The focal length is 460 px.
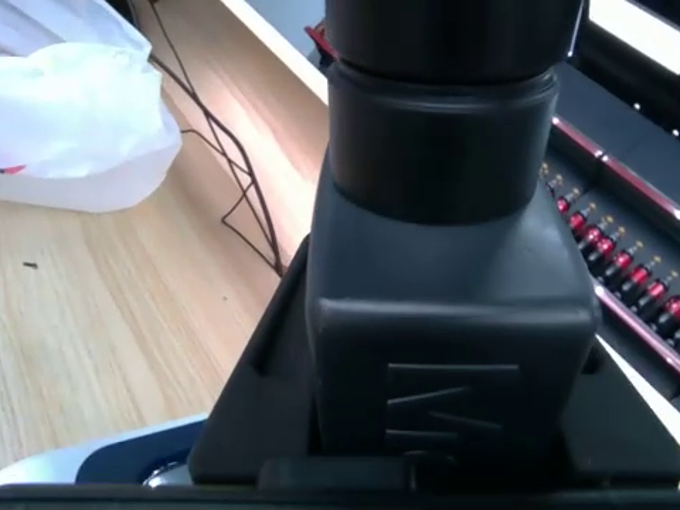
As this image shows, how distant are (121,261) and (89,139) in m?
0.08

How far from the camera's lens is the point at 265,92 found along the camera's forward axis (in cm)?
60.4

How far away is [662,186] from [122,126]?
1.92 metres

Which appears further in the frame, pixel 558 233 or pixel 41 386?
pixel 41 386

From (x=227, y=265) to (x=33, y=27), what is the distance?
0.728ft

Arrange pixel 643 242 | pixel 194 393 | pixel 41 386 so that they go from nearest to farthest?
pixel 41 386 < pixel 194 393 < pixel 643 242

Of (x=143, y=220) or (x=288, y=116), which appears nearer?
(x=143, y=220)

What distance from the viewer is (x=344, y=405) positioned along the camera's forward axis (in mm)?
60

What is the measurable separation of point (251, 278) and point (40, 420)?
0.25 m

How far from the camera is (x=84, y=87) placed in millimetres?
257

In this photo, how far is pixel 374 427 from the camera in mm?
64

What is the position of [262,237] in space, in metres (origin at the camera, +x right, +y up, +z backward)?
(-0.084, 0.020, -0.513)

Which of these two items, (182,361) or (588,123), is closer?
(182,361)

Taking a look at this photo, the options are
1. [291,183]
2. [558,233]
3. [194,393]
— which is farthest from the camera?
[291,183]

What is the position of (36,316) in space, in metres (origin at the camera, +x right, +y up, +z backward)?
(-0.136, -0.028, -0.218)

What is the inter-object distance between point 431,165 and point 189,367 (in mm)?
240

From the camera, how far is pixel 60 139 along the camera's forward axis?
23.8 cm

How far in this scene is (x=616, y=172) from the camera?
5.205 feet

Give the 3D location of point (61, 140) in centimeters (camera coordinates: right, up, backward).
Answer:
(-13.7, 5.7, -23.8)

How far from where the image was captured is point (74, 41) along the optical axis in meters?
0.36

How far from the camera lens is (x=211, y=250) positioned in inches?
15.89

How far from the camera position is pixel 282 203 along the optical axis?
559 millimetres

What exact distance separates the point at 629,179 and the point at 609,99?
0.47 metres
